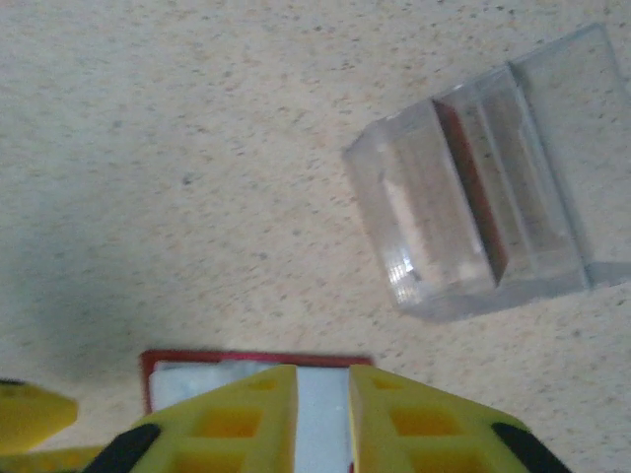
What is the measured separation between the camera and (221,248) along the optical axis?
25.3 centimetres

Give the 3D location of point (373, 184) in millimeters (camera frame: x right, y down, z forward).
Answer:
(34, -33, 232)

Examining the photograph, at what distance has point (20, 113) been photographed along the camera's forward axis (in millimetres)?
275

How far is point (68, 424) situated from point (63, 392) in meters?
0.045

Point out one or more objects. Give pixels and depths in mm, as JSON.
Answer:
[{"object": "card holder", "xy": [434, 207], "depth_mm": 226}, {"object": "dark brownish credit card", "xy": [472, 188], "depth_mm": 221}]

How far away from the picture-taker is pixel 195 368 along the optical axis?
25.6 centimetres

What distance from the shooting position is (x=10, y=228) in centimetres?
28.4

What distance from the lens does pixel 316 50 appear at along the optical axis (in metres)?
0.232

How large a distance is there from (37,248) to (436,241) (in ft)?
0.919

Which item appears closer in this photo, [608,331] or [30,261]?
[608,331]

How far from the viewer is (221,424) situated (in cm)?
7.2

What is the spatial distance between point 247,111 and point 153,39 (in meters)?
0.082

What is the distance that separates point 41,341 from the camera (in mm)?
286

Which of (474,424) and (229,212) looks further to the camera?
(229,212)

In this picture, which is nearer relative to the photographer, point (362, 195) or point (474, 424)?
point (474, 424)

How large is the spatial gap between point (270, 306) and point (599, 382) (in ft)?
0.645

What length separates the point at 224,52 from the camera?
9.57 inches

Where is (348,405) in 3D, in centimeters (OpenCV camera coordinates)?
(2.0, 10.2, 23.9)
